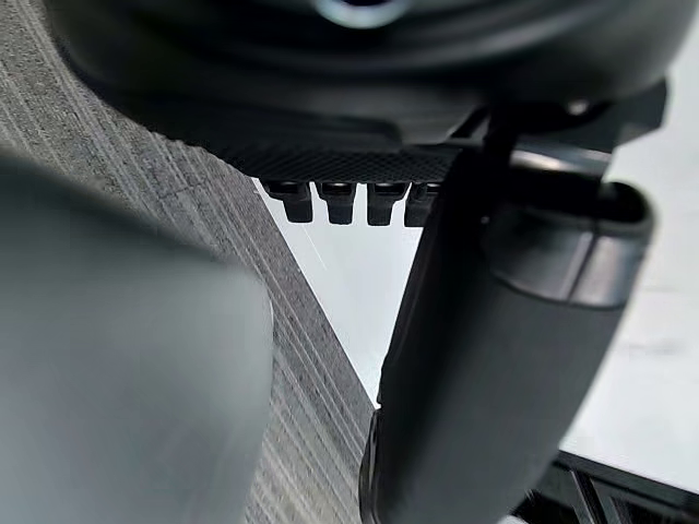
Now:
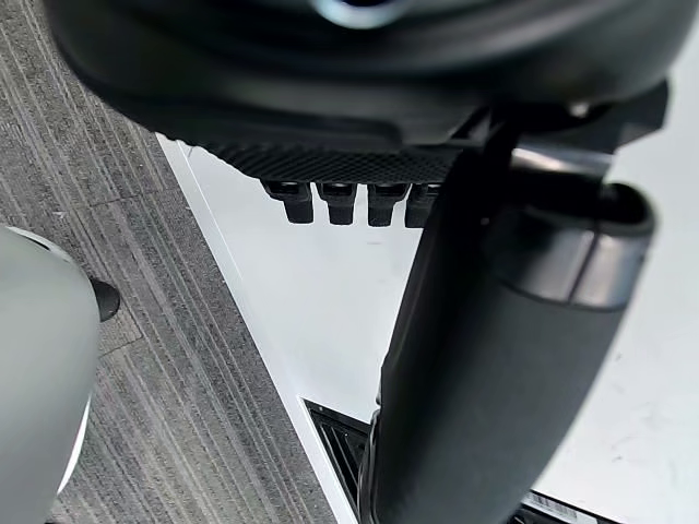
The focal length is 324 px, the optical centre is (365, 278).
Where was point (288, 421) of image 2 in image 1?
hidden
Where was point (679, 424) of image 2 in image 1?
out of view
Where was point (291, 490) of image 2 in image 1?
hidden
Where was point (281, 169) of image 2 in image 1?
on the gripper
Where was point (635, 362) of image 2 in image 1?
out of view
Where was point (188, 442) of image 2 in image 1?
[281, 443]
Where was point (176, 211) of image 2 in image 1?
[245, 196]
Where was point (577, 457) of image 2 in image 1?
out of view
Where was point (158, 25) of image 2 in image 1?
on the gripper
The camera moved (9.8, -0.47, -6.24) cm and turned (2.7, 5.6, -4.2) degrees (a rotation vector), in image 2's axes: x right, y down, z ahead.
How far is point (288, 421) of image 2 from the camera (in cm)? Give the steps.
In image 1: hidden, so can't triangulate
Estimated depth ~ 64.3 cm
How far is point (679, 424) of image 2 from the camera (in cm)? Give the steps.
In image 1: out of view, so can't triangulate
Estimated depth ~ 14.0 cm
